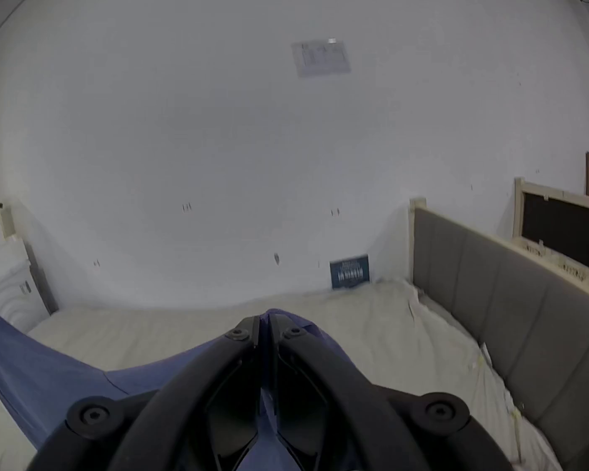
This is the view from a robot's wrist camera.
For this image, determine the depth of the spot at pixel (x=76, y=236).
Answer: Looks like 0.930 m.
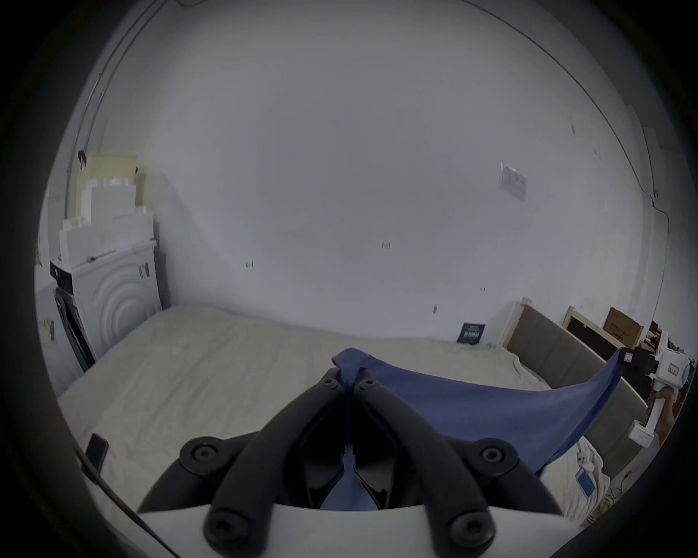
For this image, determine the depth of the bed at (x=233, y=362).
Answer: Looks like 0.653 m.
